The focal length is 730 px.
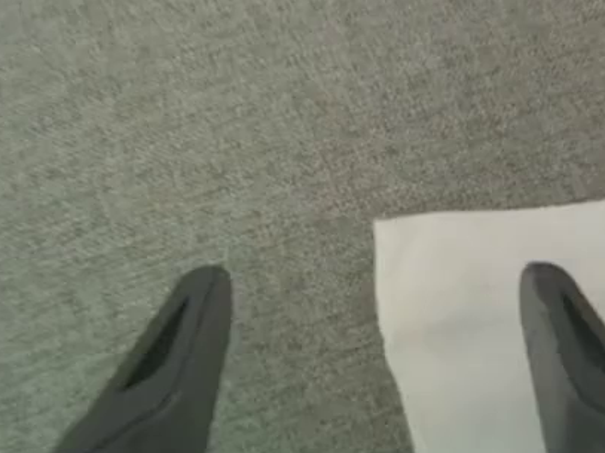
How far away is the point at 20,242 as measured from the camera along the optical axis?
14.2cm

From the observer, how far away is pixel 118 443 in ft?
0.25

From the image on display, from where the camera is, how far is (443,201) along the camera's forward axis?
0.434ft

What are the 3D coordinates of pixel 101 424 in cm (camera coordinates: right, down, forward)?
(-2.0, 2.0, 7.9)

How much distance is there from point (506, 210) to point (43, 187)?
0.284 feet

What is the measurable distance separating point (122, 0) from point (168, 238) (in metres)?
0.05

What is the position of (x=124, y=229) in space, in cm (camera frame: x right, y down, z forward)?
(-3.2, 0.0, 14.0)

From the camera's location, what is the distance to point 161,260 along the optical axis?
13.7 centimetres

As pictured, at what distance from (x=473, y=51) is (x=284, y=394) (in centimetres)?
7.4

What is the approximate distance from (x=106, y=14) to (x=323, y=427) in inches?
3.71

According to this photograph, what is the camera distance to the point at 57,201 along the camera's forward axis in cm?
14.4

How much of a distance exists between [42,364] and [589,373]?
0.310 ft

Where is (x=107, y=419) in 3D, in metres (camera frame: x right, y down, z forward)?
(-0.020, 0.020, 0.079)

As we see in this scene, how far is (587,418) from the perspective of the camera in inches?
2.99

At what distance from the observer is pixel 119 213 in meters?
0.14

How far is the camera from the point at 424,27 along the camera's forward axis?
144 mm

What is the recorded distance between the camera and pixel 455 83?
0.456 ft
